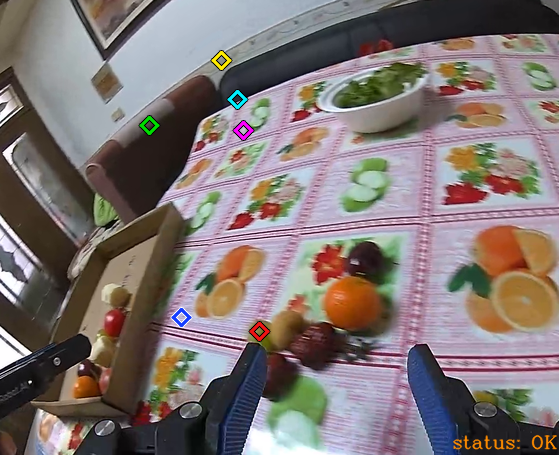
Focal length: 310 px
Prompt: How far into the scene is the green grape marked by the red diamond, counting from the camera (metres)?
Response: 0.210 metres

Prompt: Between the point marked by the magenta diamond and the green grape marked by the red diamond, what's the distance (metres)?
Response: 0.459 metres

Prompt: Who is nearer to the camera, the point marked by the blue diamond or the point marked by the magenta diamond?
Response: the point marked by the blue diamond

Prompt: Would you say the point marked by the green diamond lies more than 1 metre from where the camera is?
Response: yep

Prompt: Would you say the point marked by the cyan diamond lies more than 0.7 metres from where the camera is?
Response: yep

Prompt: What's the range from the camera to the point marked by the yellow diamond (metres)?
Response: 1.792 metres

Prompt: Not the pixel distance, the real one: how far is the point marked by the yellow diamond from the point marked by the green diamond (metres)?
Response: 0.693 metres

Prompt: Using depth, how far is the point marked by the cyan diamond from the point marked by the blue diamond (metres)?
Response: 1.595 metres

